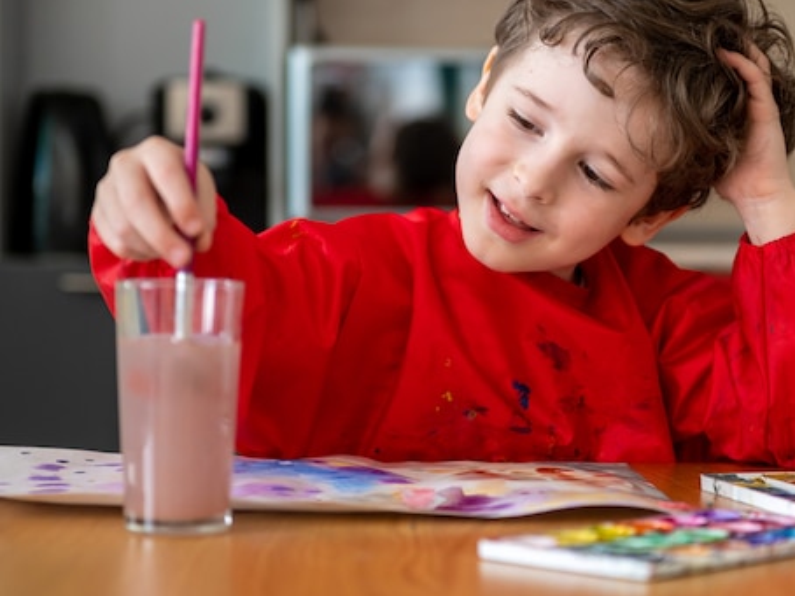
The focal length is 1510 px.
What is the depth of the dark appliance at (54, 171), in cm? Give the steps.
Edges: (71, 89), (42, 252)
True span: about 35.9 cm
Span in the image = sqrt((71 - 42)^2 + (252 - 89)^2) = 166 px
Distance = focal length * true span / span in the image = 1510 * 35.9 / 166 = 326.6 cm
